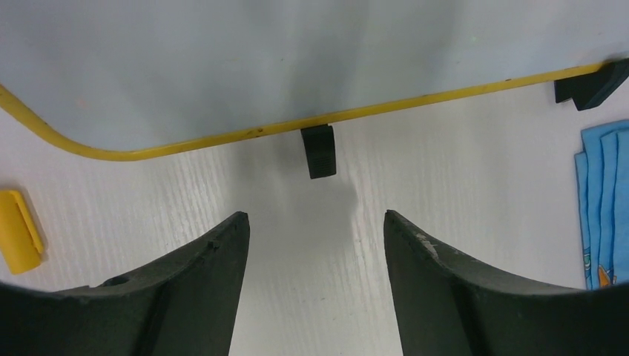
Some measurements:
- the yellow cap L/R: left
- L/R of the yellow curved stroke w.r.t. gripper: left
